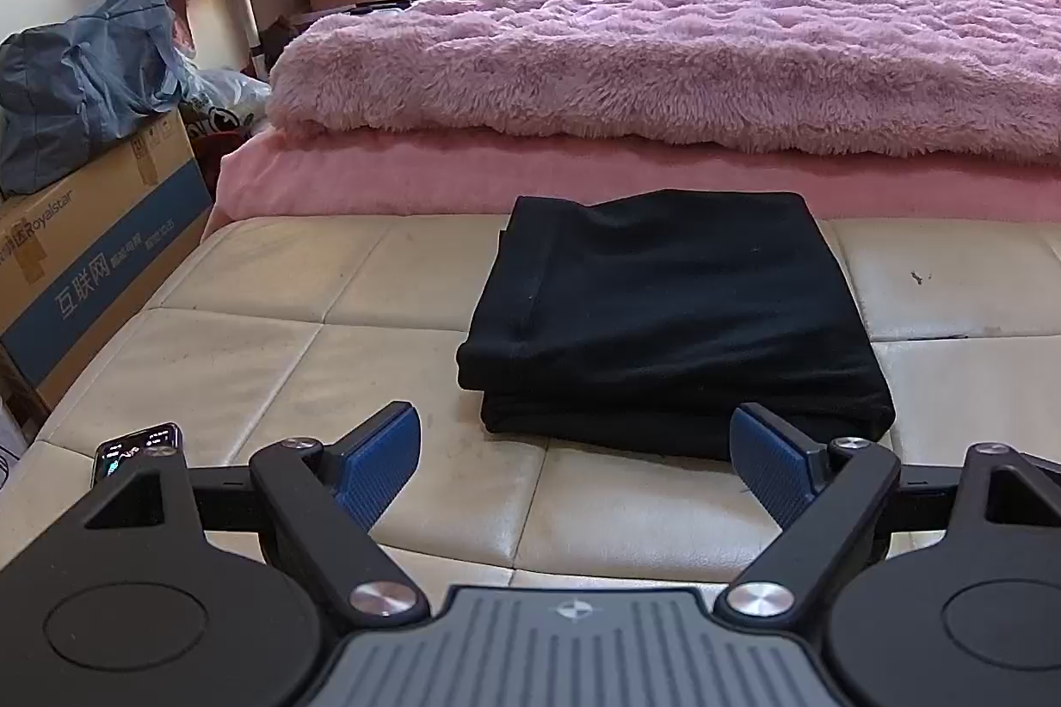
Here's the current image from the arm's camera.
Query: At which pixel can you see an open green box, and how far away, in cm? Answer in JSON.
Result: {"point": null, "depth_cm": null}
Query: Depth to the cream leather bench seen at (270,365), please. In cm, please. Answer in JSON.
Result: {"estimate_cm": 43.6}
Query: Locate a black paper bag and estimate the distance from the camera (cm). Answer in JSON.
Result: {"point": null, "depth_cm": null}
Query: Where in the image do you see the fluffy pink blanket, and how far from the camera (in cm)? Answer in JSON.
Result: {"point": [743, 47], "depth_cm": 56.6}
